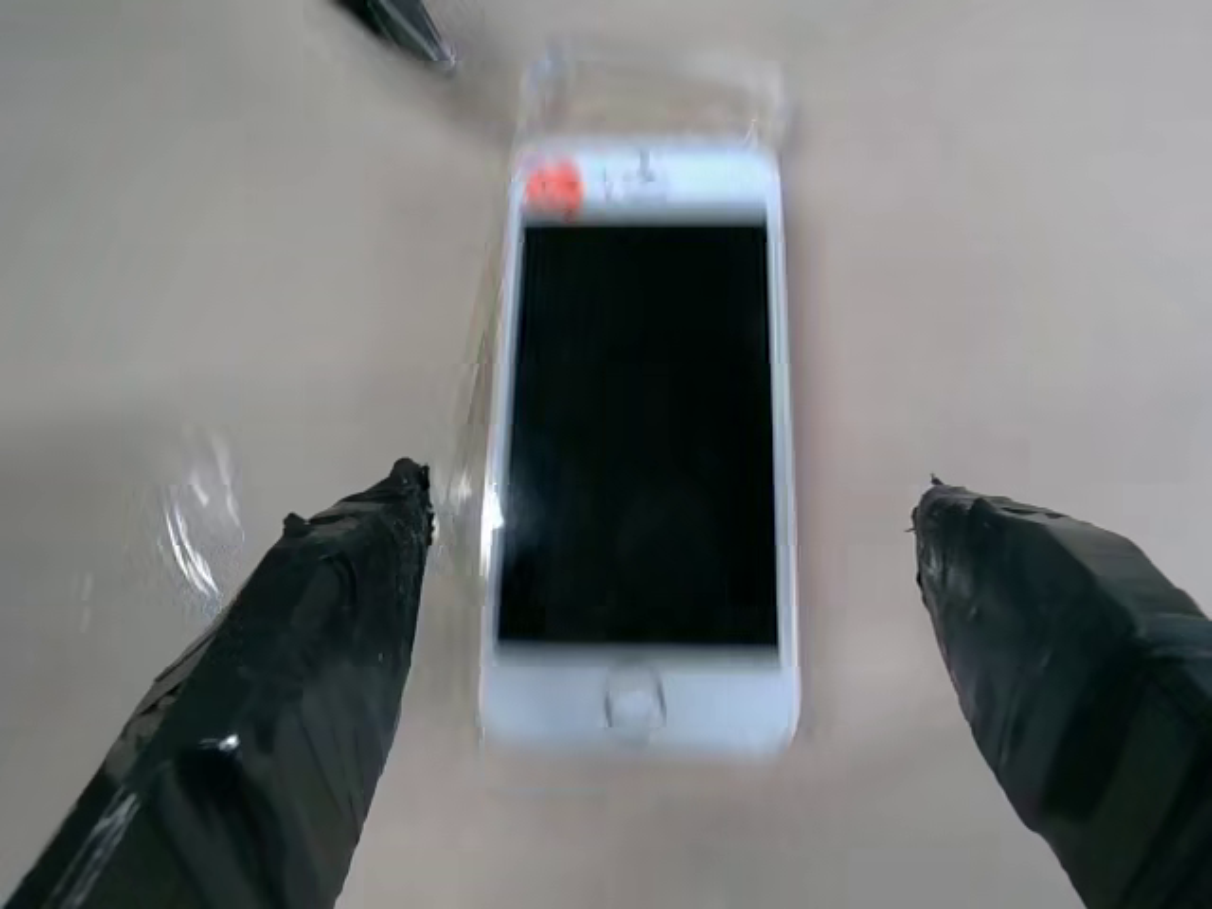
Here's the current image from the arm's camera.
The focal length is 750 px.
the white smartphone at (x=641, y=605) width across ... 5.7 cm
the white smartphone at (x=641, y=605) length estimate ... 12.0 cm
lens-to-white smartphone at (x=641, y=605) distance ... 13.4 cm
